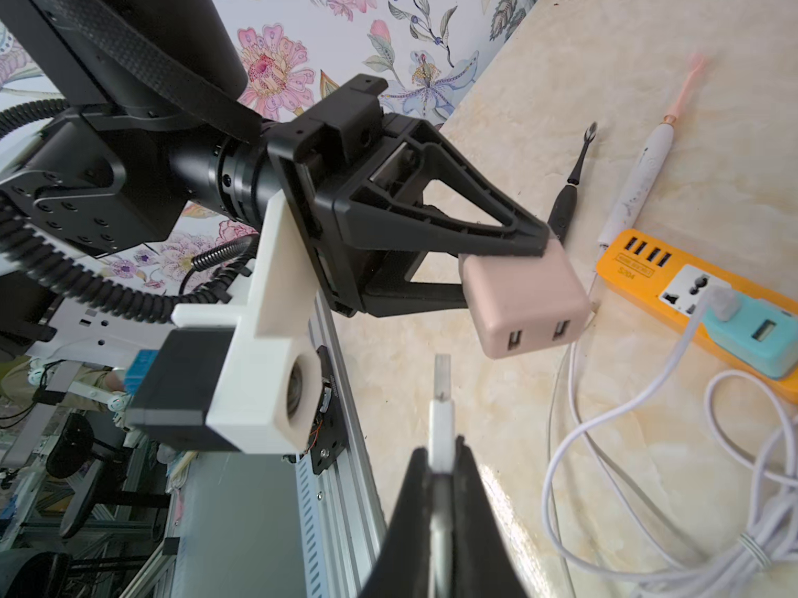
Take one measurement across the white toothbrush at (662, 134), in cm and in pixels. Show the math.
Actual span ~ 21.6 cm
Edge pixels: (608, 245), (701, 55)
Span in the image = sqrt((701 - 608)**2 + (245 - 55)**2) = 212 px
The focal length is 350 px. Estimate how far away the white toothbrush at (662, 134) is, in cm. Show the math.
Depth = focal length * actual span / span in the image = 350 * 21.6 / 212 = 35.7 cm
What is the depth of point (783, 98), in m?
0.30
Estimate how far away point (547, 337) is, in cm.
13.2
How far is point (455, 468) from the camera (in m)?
0.08
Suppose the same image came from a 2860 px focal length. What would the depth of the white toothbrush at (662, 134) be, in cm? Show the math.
Depth = focal length * actual span / span in the image = 2860 * 21.6 / 212 = 291.4 cm
